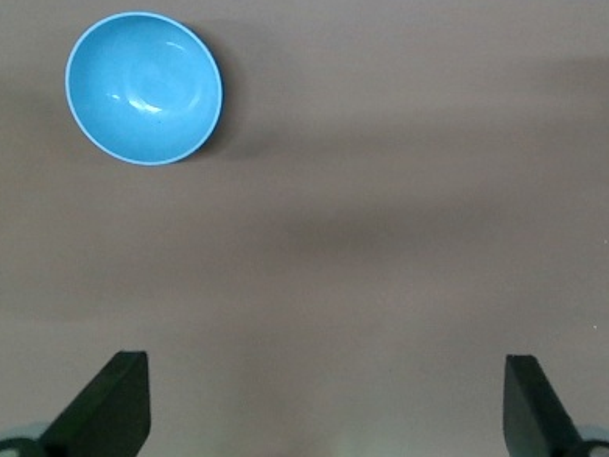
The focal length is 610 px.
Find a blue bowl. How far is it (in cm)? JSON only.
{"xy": [142, 81], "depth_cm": 55.8}
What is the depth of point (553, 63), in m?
0.58
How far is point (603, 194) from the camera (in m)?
0.62
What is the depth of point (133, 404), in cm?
14.1
